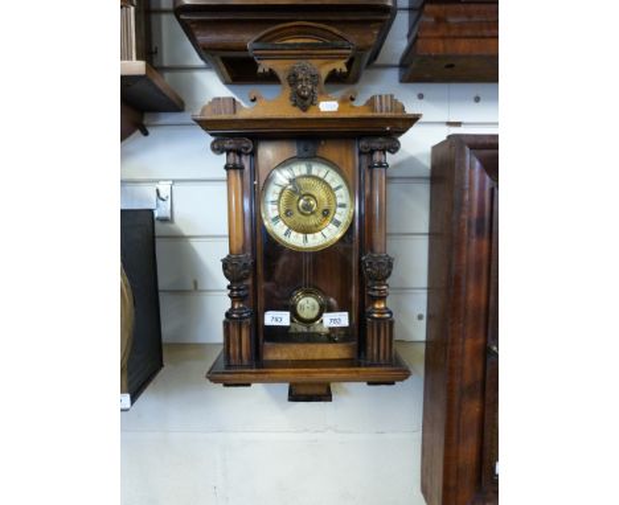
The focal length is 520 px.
the clock dial range from camera - 31.7 inches
the clock case located at 328,266 observed depth - 32.0 inches
the turned wooden column located at 237,254 z-depth - 31.1 inches
the point at 435,91-the point at 296,340 closer to camera - The point at 296,340
